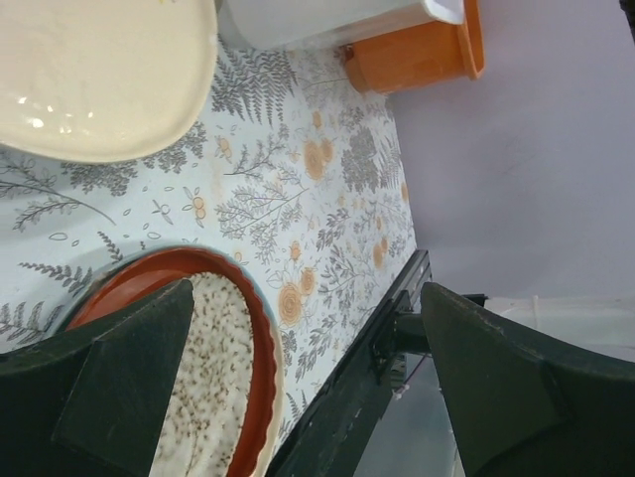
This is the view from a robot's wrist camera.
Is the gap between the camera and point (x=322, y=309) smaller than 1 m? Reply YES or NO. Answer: YES
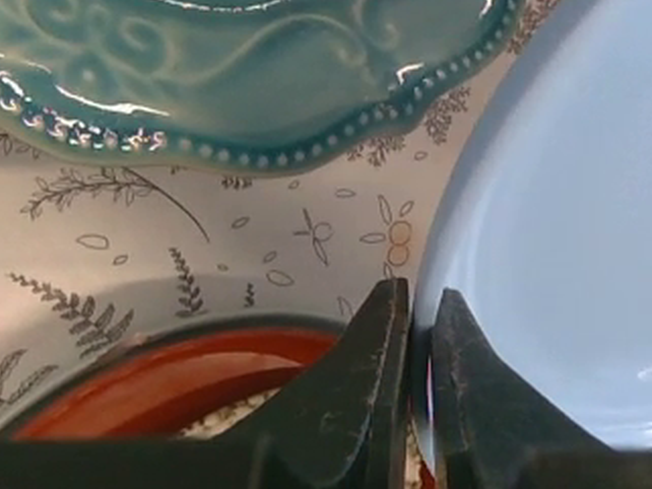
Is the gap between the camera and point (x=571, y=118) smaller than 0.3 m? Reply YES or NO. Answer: YES
